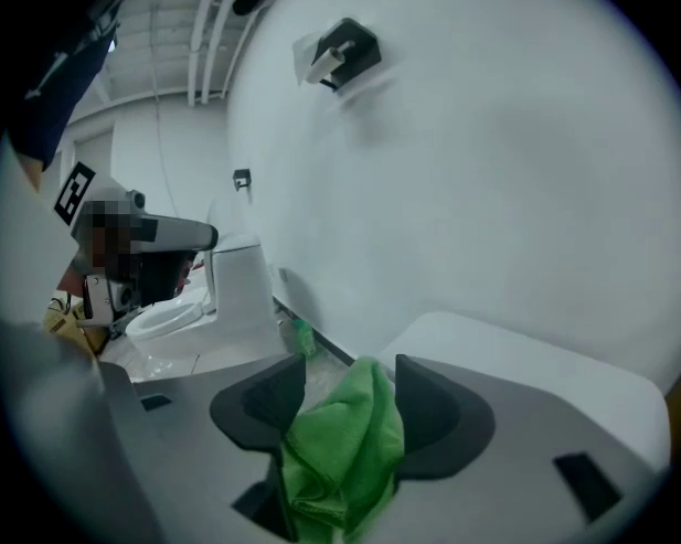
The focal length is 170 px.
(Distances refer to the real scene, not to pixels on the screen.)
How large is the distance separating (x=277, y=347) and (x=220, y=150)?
2825mm

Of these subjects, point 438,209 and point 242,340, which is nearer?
point 438,209

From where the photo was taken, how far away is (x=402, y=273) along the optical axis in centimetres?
38.0

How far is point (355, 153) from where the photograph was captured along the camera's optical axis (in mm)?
373

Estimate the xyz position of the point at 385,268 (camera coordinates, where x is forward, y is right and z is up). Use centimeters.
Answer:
(41.5, 11.5, 0.8)

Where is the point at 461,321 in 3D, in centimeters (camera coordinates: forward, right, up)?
(20.3, 17.4, -7.2)

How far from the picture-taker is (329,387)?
666 millimetres

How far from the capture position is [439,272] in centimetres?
30.6

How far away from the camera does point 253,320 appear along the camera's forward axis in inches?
25.18

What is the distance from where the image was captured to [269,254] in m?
1.176

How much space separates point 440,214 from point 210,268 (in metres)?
0.706

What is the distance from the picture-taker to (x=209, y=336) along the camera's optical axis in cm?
55.4

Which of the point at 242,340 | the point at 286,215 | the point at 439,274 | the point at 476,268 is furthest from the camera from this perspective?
the point at 286,215

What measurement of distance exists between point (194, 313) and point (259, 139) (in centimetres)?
105.3

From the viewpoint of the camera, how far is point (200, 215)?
1849 millimetres

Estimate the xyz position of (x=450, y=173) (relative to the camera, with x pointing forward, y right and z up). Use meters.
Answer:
(0.233, 0.190, 0.172)

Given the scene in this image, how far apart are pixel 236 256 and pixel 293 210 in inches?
12.55

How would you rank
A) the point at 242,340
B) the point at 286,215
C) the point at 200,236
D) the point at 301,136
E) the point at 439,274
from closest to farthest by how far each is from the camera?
1. the point at 200,236
2. the point at 439,274
3. the point at 301,136
4. the point at 242,340
5. the point at 286,215

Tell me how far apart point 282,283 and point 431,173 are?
110.2 cm

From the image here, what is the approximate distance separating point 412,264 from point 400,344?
20.7 centimetres

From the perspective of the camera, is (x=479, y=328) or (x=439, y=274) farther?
(x=439, y=274)

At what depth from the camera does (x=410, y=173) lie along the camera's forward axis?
11.43 inches

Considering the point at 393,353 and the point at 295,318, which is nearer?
the point at 393,353
